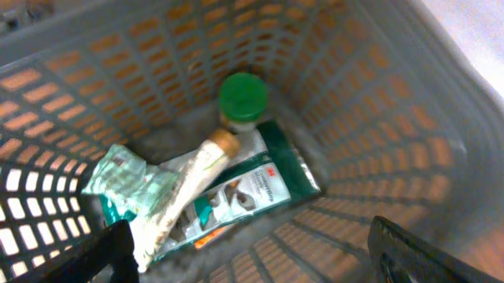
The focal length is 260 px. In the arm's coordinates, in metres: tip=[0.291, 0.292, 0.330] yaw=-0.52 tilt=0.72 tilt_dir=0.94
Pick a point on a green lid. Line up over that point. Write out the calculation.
Green lid: pixel (244, 90)
Where the gripper would land: (232, 216)
Error right in the image ≈ 0.011 m
Error up in the image ≈ 0.176 m
Image right, in the arm's axes = (cos(yaw), sin(yaw)) = (cos(-0.52), sin(-0.52)) = (0.868, -0.497)
Image up, in the arm's axes = (-sin(yaw), cos(yaw)) = (0.497, 0.868)
Move = error right * image right + error up * image up = 0.011 * (0.868, -0.497) + 0.176 * (0.497, 0.868) = (0.097, 0.147) m
Goal = tip + move = (0.291, 0.292) + (0.097, 0.147) = (0.388, 0.439) m
Distance to move = sqrt(0.097^2 + 0.147^2) = 0.176 m
Already lined up (within 0.02 m)? 0.176 >= 0.02, so no
